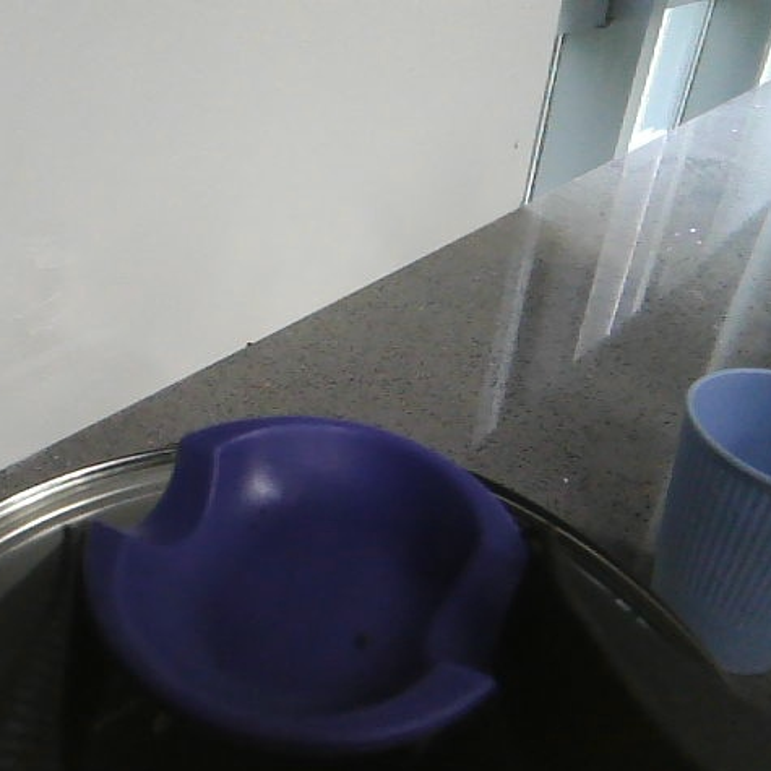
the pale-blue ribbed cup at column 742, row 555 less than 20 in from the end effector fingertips yes
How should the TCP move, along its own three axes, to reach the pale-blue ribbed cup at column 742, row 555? 6.3 in to the right, then 4.0 in down, then 6.0 in forward
